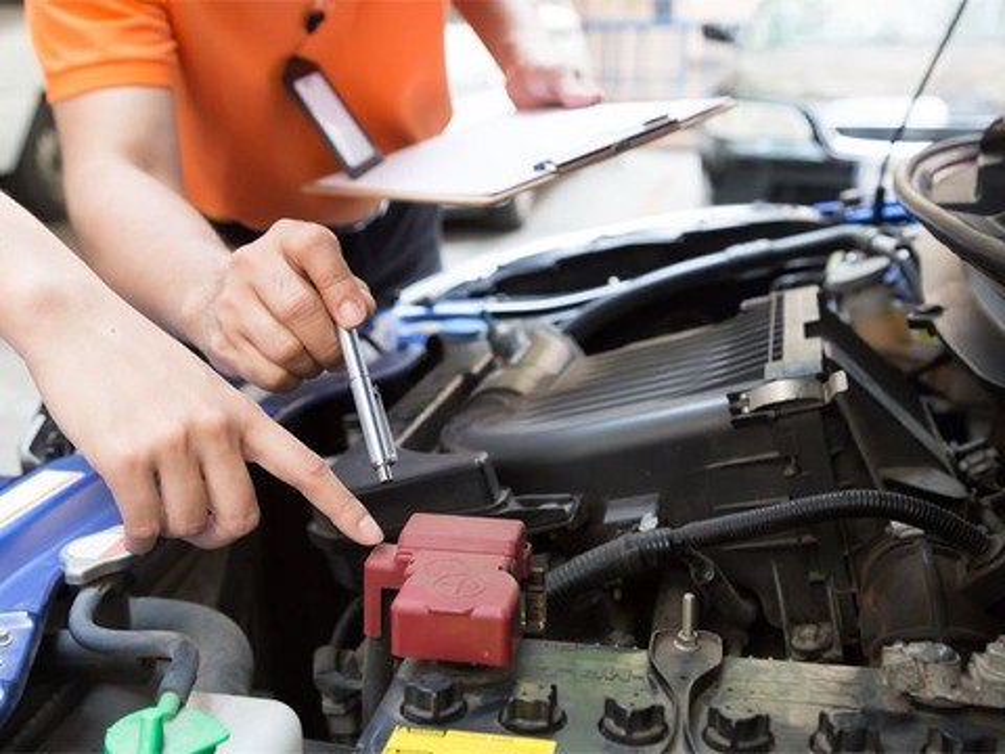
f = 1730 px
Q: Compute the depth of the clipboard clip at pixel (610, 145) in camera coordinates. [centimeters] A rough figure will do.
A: 119 centimeters
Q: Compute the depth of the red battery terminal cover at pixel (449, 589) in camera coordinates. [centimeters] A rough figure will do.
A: 89 centimeters
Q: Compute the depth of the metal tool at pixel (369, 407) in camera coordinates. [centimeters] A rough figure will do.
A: 99 centimeters
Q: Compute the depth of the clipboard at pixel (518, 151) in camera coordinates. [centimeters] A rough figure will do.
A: 127 centimeters
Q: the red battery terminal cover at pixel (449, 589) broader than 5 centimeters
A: Yes
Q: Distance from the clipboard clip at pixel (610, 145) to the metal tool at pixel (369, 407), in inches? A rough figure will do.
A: 12 inches
